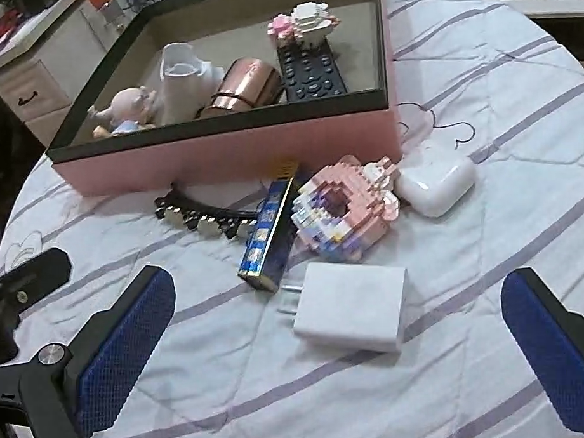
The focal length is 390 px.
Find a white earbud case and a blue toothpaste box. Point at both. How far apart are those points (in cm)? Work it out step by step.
White earbud case: at (435, 183), depth ≈ 20.7 cm
Blue toothpaste box: at (270, 233), depth ≈ 21.1 cm
Gap in the image plane ≈ 9.4 cm
Depth gap = 21.1 − 20.7 = 0.4 cm
Distance = √(gap in the image plane² + depth gap²) = √(9.4² + 0.4²) = 9.4 cm
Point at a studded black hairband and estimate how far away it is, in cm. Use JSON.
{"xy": [204, 218], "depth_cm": 23.8}
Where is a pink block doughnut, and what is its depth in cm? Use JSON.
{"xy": [343, 208], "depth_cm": 21.3}
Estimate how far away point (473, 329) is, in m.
0.166
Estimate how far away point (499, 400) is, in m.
0.140
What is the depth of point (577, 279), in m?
0.165
